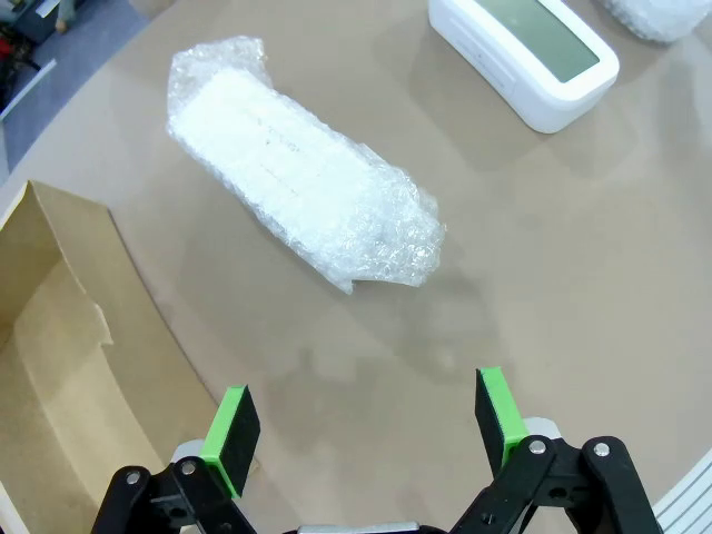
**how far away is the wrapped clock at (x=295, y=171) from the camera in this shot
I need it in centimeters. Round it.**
Somewhere near 18 cm.

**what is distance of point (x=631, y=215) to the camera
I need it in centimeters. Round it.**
It's roughly 23 cm from the lens.

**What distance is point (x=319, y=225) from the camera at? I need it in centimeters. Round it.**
It's 18 cm away.

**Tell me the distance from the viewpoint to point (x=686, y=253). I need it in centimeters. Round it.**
22 cm from the camera.

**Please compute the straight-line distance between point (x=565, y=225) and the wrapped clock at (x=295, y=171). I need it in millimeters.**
~171 mm

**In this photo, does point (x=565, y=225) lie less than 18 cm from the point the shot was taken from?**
no

